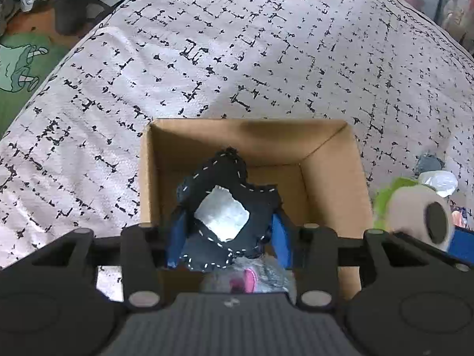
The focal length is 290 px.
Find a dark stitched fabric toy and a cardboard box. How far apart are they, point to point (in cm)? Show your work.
Dark stitched fabric toy: at (195, 245), depth ≈ 14.0 cm
Cardboard box: at (311, 159), depth ≈ 27.4 cm
Difference across the image ≈ 10.1 cm
Depth difference = 27.4 - 14.0 = 13.4 cm
Straight-line distance = sqrt(difference across the image^2 + depth difference^2) = sqrt(10.1^2 + 13.4^2) = 16.8 cm
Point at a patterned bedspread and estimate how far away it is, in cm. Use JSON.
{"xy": [256, 24], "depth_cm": 38.0}
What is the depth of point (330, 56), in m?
0.387
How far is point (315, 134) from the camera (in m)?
0.235
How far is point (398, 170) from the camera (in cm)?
32.1
